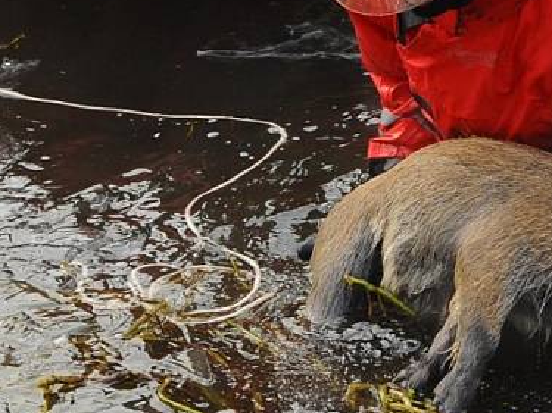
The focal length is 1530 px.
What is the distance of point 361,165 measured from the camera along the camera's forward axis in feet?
17.1

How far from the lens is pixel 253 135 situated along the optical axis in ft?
18.0

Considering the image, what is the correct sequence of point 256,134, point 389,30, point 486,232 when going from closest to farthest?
point 486,232, point 389,30, point 256,134

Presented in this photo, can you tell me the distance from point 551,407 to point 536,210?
0.53 metres

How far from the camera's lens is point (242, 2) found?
6.46m

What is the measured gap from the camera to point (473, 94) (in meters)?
4.16

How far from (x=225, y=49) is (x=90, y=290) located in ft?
6.39

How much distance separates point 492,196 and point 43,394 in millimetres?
1232

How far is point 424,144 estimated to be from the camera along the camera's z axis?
4.60m

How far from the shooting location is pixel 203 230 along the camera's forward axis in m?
4.84

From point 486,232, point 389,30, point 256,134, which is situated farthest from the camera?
point 256,134

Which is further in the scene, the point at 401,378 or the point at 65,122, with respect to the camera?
the point at 65,122

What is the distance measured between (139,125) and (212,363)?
1.71 m

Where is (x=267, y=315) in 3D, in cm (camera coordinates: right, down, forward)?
(-2, 30, 425)

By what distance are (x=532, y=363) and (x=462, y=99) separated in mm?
776

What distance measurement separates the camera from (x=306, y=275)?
447 centimetres

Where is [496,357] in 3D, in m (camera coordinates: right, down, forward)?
(0.57, 0.39, 3.91)

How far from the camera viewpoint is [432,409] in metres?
3.65

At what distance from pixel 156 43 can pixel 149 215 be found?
146 centimetres

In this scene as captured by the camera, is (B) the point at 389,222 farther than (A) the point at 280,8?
No

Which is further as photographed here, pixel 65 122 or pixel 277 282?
pixel 65 122

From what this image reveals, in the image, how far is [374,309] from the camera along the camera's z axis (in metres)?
4.08

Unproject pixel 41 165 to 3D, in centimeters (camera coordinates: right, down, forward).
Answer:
(-80, -14, 530)
